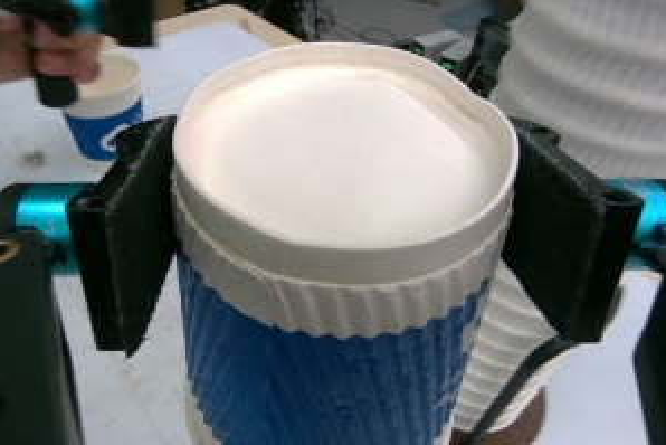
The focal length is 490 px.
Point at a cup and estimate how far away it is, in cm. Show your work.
Location: (347, 153)
Edge pixels: (179, 243), (501, 243)
Size in pixels = 501 - 179 = 322 px
Physical size ~ 5.5 cm
Distance from the camera = focal length * physical size / size in pixels = 490 * 5.5 / 322 = 8.4 cm
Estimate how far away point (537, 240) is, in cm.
8.9
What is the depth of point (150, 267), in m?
0.089
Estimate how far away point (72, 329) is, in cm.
33.7
